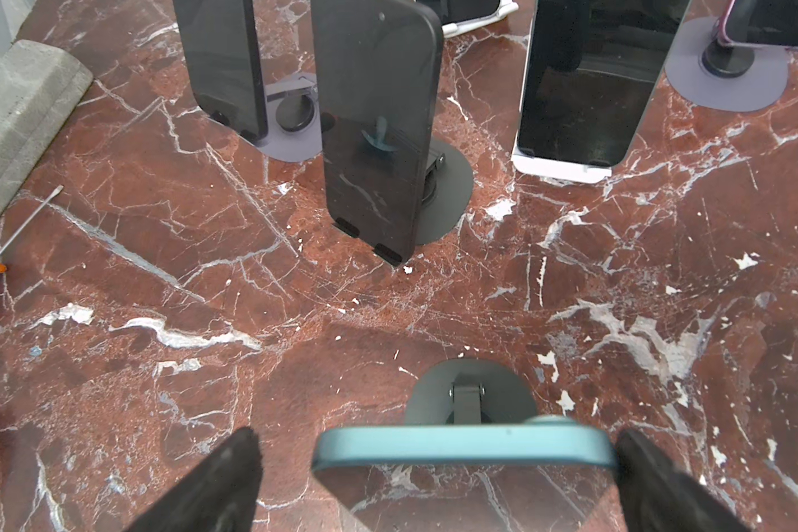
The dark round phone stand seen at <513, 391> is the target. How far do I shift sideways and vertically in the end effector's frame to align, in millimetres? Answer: right by 53 millimetres, then down by 102 millimetres
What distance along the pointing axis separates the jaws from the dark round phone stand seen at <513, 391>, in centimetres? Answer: 10.5 centimetres
